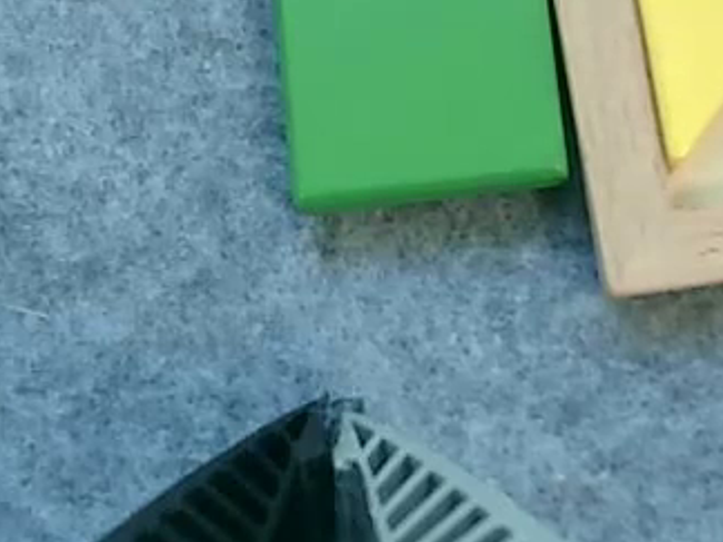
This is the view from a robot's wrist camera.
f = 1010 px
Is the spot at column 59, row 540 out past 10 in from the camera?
No
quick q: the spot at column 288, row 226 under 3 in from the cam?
No
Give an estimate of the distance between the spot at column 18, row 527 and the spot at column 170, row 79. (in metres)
About 0.064 m, straight-line.
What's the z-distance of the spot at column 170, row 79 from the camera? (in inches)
Close to 5.4 in.
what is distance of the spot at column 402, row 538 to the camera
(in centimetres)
9.6 cm, roughly.
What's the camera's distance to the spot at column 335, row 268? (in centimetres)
Roughly 13.3 cm.
